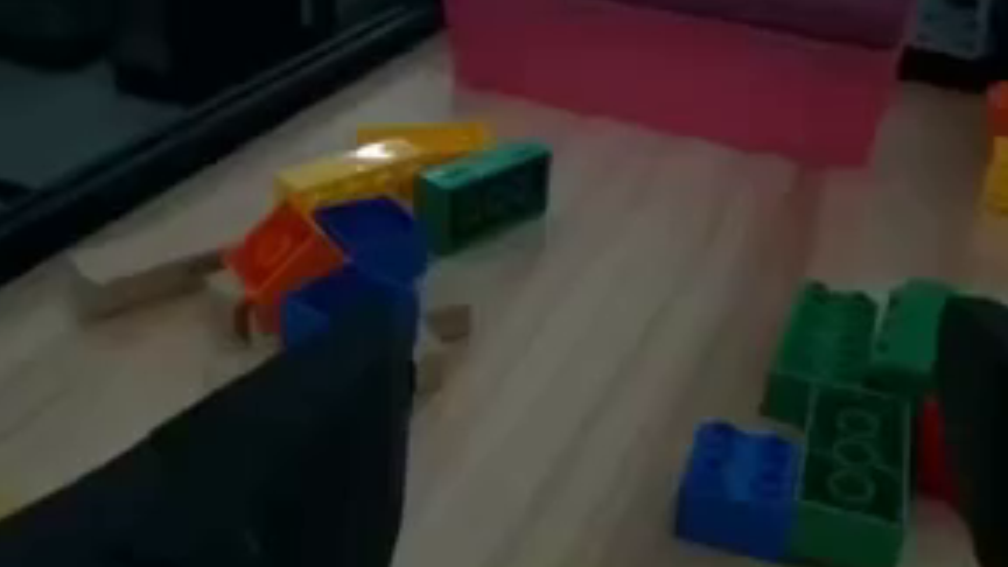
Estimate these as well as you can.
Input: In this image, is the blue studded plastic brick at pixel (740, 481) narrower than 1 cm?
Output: No.
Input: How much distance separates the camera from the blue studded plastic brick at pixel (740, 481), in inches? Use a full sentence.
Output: The blue studded plastic brick at pixel (740, 481) appears at a camera distance of 13.0 in.
